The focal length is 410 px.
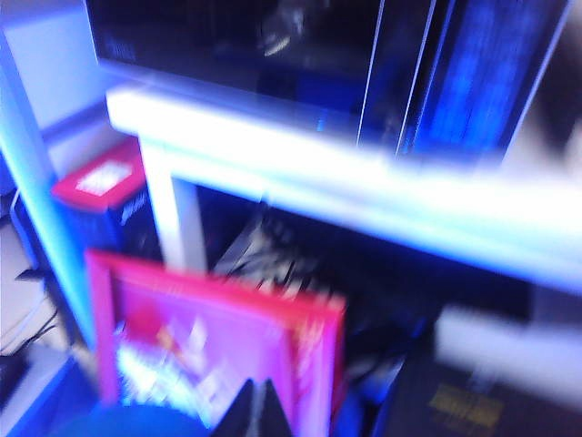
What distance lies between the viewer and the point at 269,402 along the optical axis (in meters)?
0.09

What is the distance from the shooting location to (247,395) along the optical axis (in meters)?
0.09
